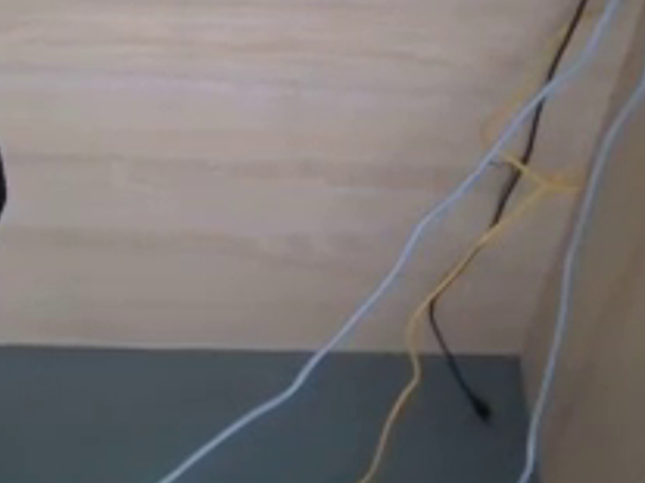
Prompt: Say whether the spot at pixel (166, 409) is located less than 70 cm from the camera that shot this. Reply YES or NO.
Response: NO

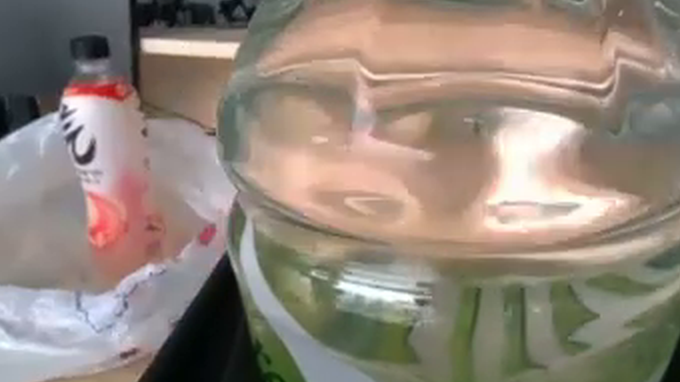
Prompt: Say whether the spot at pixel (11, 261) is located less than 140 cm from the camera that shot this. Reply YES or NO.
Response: YES

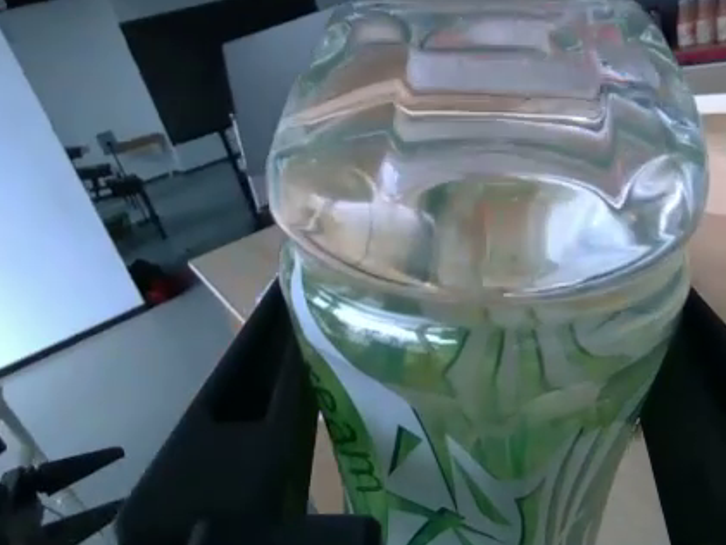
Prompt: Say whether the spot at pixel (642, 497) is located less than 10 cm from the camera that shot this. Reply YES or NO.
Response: NO

